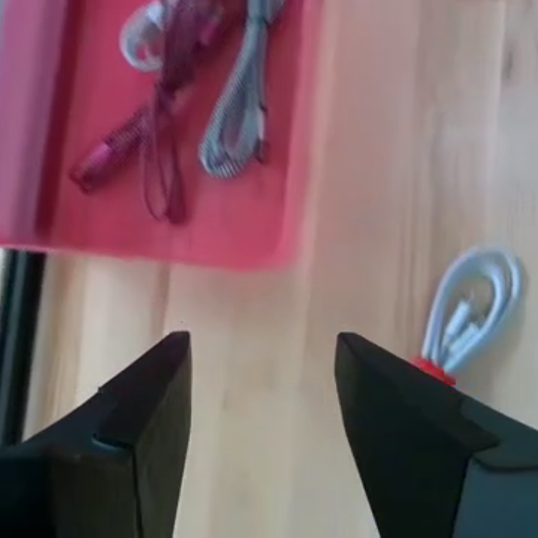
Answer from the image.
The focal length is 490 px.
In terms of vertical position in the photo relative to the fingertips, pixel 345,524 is further down.
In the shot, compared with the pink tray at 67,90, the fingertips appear lower.
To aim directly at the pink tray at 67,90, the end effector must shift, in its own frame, up.
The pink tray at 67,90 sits 29.3cm from the gripper's fingertips.
